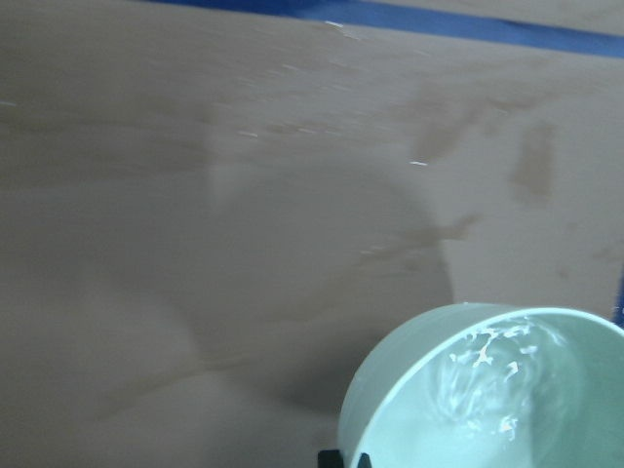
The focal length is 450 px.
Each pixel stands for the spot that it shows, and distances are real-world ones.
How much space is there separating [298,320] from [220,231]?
5.5 centimetres

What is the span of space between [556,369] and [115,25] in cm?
21.9

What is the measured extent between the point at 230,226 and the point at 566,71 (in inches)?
6.81

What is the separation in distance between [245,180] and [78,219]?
6.7 cm

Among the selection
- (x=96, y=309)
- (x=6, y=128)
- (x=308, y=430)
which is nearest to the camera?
(x=6, y=128)

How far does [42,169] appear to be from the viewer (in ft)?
0.559

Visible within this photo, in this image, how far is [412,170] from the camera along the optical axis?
20.6 cm

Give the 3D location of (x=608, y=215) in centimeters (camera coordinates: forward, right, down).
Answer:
(23.8, 15.6, -1.1)

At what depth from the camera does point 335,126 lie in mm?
193

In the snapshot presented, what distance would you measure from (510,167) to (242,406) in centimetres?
17.0

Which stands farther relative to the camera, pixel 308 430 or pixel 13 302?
pixel 308 430

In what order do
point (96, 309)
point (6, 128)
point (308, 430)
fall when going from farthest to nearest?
1. point (308, 430)
2. point (96, 309)
3. point (6, 128)

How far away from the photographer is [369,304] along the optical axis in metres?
0.215

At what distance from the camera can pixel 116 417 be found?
0.198 metres

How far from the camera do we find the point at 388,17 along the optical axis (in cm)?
18.9

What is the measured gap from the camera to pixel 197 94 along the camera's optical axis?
0.582 ft

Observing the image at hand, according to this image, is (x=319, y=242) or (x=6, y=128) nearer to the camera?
(x=6, y=128)

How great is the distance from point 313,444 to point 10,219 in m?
0.167

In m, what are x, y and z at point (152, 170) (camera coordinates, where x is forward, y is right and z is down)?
(0.180, -0.063, -0.026)

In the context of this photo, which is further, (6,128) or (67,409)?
(67,409)

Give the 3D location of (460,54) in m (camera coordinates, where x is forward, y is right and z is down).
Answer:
(0.199, 0.065, -0.080)

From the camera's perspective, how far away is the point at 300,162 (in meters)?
0.193

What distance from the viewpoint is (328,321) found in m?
0.212
